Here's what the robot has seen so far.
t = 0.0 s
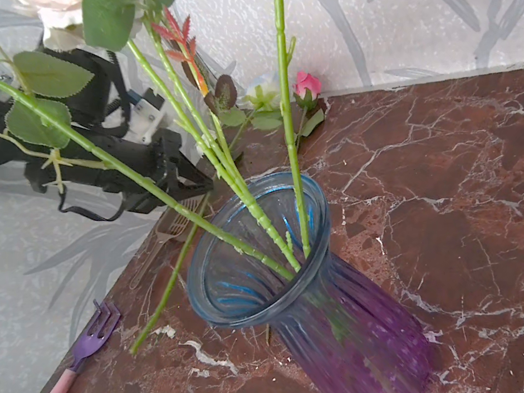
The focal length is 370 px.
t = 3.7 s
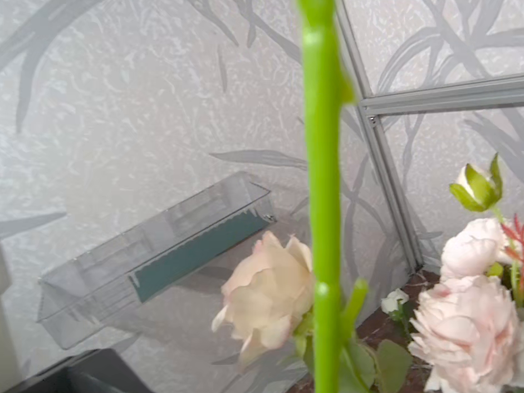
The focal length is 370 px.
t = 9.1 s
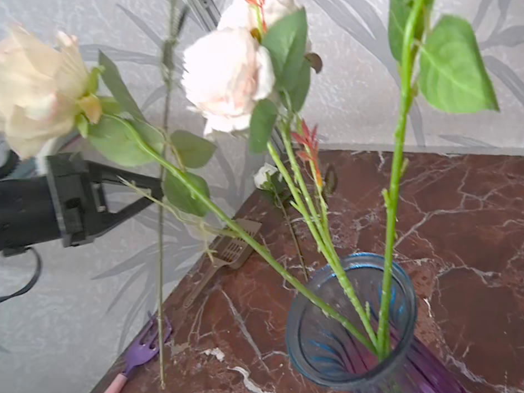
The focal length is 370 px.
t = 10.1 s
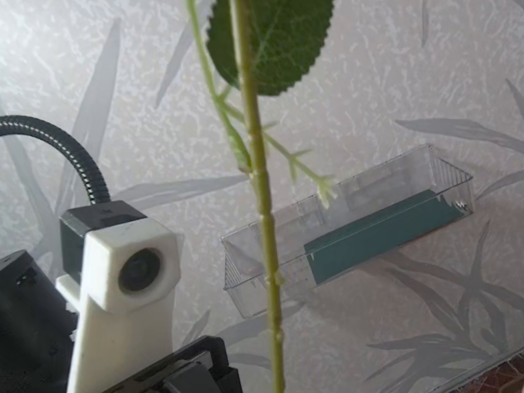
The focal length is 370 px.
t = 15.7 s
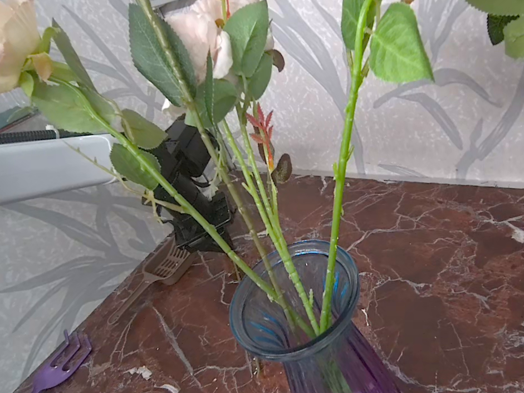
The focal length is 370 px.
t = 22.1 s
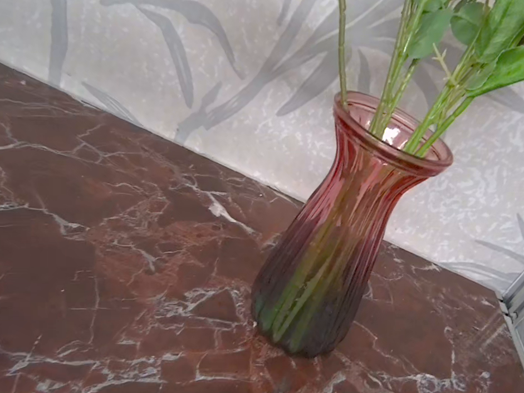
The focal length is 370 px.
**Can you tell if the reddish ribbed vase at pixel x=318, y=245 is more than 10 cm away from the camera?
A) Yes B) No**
A

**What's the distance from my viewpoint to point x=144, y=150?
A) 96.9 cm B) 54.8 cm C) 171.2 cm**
B

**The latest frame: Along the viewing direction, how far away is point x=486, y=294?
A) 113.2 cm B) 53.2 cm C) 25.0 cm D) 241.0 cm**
B

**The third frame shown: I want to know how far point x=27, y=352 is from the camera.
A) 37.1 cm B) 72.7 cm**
B

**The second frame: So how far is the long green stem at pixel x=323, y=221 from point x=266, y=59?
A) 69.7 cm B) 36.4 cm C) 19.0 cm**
A

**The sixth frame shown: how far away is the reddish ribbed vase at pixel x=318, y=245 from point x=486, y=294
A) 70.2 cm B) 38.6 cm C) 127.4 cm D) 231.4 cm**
B

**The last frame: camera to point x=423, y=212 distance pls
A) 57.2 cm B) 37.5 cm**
A

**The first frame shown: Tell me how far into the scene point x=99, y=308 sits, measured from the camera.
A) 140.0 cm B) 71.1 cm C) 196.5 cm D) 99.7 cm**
B

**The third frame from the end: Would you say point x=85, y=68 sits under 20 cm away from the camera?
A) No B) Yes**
A

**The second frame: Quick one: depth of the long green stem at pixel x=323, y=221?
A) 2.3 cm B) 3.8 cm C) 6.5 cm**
C

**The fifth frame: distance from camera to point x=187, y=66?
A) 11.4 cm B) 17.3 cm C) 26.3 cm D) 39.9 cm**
C

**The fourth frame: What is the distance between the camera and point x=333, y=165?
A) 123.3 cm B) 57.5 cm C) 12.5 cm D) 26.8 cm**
B

